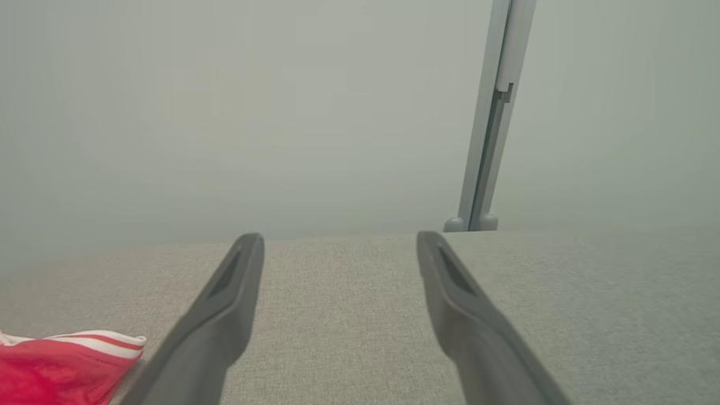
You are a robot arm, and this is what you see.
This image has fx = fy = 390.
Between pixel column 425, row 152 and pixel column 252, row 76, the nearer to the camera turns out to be pixel column 252, row 76.
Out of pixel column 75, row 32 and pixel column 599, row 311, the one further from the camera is pixel column 75, row 32.
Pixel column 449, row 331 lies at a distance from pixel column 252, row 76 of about 61.3 cm.
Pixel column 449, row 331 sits 8.1 cm from the camera.
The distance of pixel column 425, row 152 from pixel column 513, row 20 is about 26.0 cm.
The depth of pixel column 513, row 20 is 65.3 cm.
